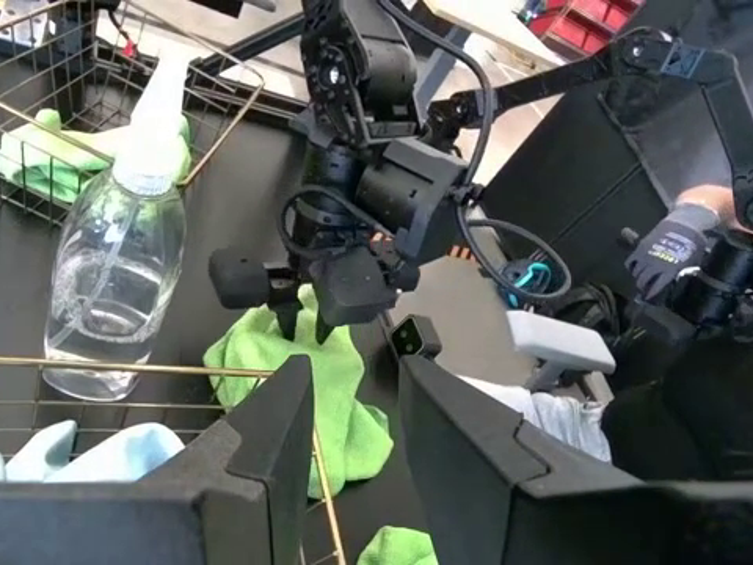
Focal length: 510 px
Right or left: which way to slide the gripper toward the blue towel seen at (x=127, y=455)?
left

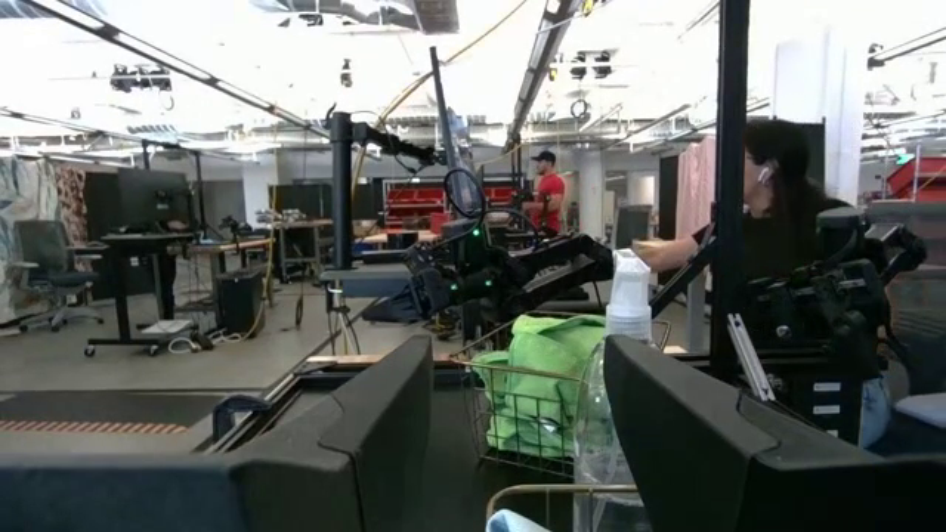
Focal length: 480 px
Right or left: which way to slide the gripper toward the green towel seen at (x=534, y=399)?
right

